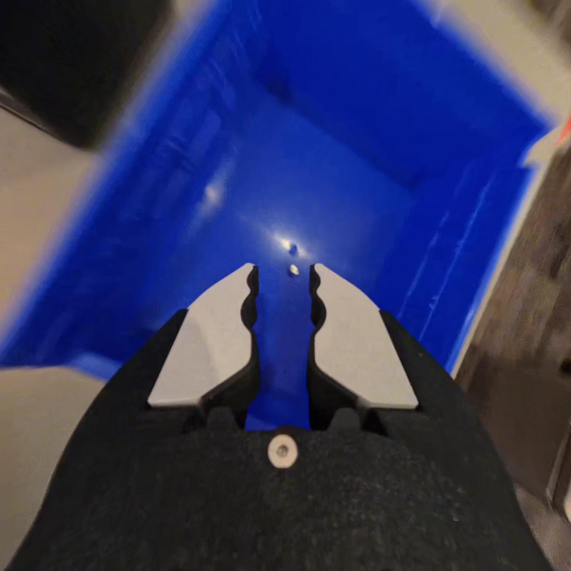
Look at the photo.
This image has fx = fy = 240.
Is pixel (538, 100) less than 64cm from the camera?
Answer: Yes.
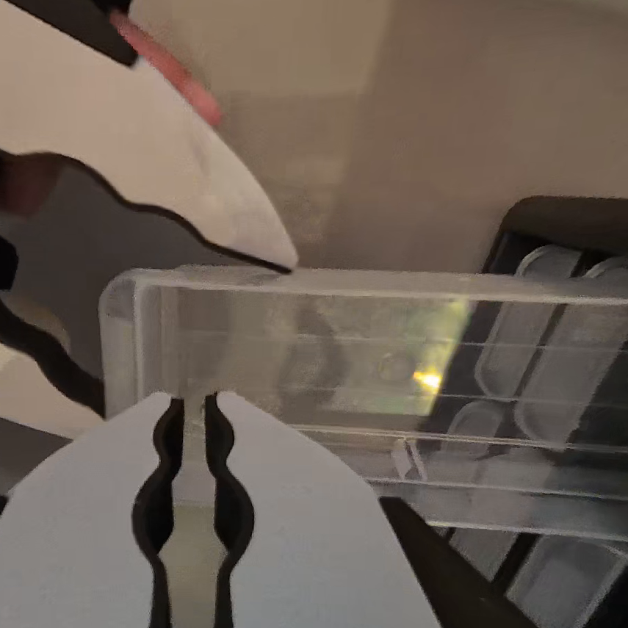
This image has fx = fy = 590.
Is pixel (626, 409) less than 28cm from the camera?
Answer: Yes.
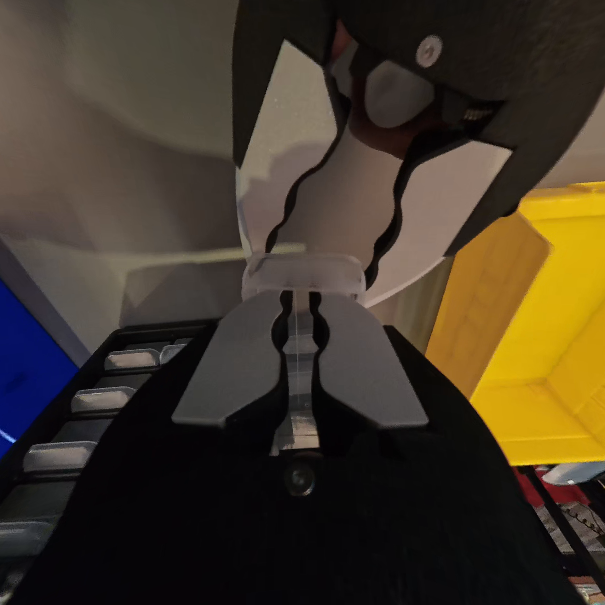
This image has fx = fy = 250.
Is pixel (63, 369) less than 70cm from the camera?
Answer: Yes.
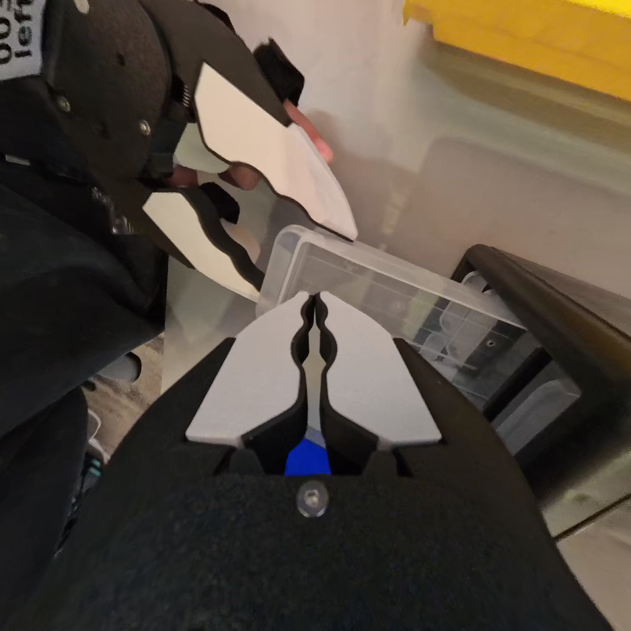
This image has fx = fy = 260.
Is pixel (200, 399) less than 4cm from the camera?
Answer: No.
